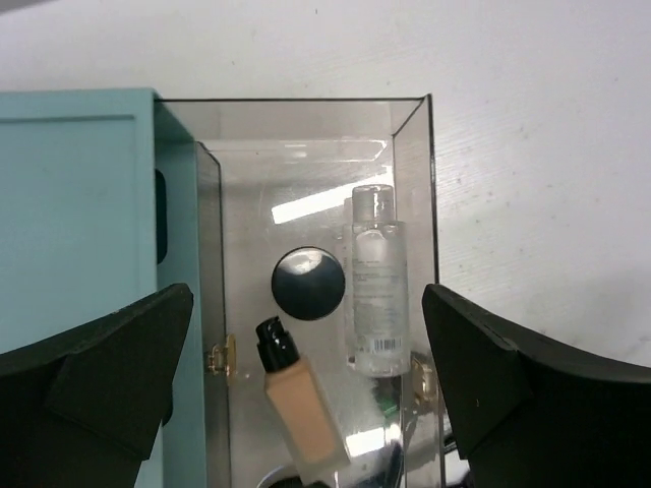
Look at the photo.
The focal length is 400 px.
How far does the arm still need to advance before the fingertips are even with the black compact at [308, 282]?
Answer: 5.6 cm
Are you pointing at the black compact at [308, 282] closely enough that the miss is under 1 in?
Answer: no
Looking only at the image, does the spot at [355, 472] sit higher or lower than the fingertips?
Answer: lower
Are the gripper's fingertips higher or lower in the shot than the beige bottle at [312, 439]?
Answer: higher
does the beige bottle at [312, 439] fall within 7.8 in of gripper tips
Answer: yes
